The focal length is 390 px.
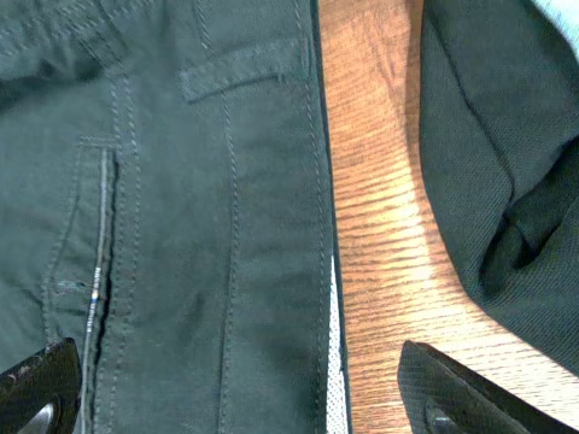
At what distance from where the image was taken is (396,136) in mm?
151

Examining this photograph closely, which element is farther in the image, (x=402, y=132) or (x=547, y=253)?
(x=402, y=132)

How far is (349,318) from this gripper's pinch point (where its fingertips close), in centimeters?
6.7

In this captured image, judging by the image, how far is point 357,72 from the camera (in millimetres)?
155

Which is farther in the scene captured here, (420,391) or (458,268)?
(458,268)

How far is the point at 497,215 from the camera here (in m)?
0.128

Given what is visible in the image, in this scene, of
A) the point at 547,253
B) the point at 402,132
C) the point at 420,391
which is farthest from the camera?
the point at 402,132

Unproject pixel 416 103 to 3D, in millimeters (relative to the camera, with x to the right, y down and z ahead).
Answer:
(46, -42, 150)

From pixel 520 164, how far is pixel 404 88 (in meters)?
0.049

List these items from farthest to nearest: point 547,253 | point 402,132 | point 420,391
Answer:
1. point 402,132
2. point 547,253
3. point 420,391

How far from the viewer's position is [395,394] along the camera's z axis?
0.487 ft

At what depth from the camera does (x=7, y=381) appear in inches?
2.52

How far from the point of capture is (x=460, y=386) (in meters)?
0.074

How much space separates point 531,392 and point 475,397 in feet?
0.292

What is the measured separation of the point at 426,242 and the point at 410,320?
2.9cm

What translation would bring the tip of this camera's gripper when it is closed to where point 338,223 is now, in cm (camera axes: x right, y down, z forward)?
(2.9, -3.2, 6.1)

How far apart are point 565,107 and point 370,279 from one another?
80 mm

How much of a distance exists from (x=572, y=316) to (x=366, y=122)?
9.0 centimetres

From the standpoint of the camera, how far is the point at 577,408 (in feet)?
0.445

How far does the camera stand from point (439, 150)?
0.138 metres

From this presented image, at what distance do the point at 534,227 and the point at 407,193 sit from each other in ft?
0.133

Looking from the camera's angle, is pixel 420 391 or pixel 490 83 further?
pixel 490 83

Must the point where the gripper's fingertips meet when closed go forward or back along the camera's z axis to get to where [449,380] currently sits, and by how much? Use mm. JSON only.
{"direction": "back", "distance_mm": 17}

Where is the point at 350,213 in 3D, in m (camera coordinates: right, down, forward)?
(0.023, -0.001, 0.154)

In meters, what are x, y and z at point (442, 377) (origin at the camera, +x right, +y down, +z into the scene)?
(0.029, 0.031, 0.079)

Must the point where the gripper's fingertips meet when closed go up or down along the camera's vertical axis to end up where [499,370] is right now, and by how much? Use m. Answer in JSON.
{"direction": "down", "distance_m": 0.018}

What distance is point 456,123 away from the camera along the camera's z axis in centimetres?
13.4
